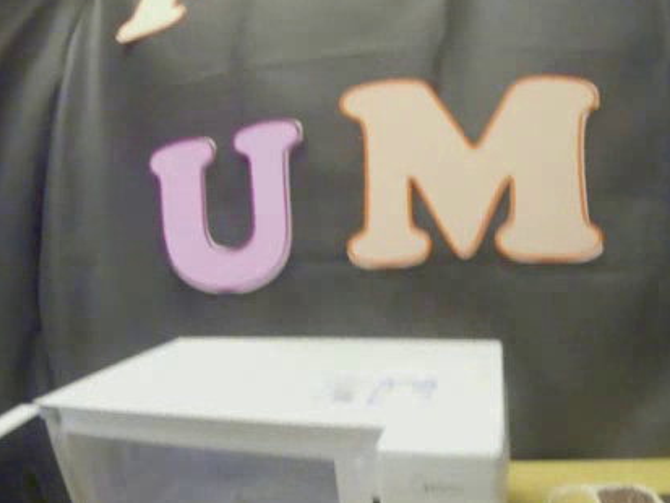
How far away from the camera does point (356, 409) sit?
37.4cm

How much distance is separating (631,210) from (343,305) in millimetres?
450

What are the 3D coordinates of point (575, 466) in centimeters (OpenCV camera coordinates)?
(36.1, 36.3, 66.2)

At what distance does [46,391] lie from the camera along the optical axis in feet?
3.126

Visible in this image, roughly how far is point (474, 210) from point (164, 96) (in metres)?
0.610

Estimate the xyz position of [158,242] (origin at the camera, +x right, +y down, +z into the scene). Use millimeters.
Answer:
(-312, -34, 888)

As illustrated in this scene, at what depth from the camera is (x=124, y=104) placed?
3.036 ft

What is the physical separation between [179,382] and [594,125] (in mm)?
640

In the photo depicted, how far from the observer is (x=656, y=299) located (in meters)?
0.633

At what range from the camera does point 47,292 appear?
0.969m

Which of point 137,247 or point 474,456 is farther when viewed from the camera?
point 137,247

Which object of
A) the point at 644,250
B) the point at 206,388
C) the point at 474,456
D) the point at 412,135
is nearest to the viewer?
the point at 474,456

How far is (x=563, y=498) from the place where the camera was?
55.2 centimetres

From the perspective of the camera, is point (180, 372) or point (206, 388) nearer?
point (206, 388)

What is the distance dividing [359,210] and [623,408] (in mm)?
519

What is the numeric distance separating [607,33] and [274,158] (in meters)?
0.546

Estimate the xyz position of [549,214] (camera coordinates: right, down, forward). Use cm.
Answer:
(28.9, -6.8, 68.2)

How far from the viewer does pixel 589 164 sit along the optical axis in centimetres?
66.3

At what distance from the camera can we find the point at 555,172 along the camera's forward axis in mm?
678

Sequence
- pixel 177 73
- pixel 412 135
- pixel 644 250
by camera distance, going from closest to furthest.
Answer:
pixel 644 250
pixel 412 135
pixel 177 73

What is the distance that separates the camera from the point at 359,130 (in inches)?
30.45

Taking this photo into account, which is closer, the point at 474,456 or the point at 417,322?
the point at 474,456

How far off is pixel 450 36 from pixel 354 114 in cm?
19.9
